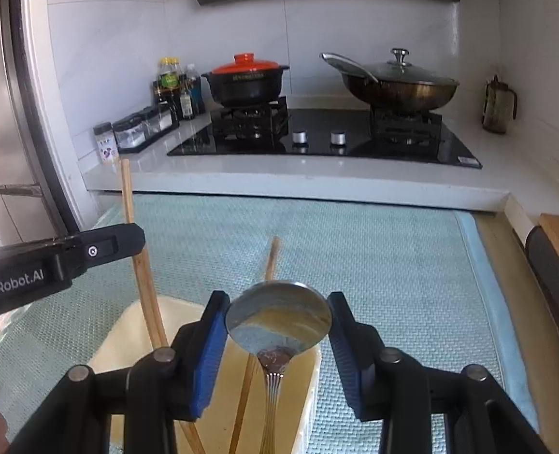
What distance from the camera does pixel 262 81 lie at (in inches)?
27.86

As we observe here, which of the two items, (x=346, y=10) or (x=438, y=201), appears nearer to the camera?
(x=438, y=201)

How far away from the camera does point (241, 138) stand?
0.74 meters

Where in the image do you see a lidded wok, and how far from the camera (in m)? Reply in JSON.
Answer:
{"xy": [396, 84], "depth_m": 0.558}

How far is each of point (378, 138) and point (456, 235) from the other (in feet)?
1.10

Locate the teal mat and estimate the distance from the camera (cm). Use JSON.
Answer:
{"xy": [378, 253], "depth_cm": 43.9}

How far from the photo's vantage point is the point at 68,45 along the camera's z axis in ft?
1.73

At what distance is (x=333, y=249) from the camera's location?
0.46 meters

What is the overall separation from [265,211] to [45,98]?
62.0 centimetres

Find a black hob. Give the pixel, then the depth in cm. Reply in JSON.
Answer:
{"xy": [324, 141], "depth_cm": 67.2}

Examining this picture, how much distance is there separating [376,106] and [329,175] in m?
0.28

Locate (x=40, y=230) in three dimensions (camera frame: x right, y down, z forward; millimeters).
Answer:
(-862, 17, 816)

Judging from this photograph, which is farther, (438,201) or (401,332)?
(438,201)

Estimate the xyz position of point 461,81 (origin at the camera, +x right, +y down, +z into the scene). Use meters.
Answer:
(0.645, -0.508, 0.809)

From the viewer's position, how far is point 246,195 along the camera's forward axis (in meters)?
0.60

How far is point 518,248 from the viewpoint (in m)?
0.41

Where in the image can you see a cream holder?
(305, 431)

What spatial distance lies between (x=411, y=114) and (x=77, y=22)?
939 millimetres

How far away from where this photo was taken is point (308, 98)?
1000 millimetres

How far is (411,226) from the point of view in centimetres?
48.1

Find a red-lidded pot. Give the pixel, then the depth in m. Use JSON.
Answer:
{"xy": [245, 78], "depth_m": 0.689}

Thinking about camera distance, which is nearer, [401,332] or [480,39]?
[401,332]

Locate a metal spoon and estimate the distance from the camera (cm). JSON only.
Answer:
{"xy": [278, 319], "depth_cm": 10.6}
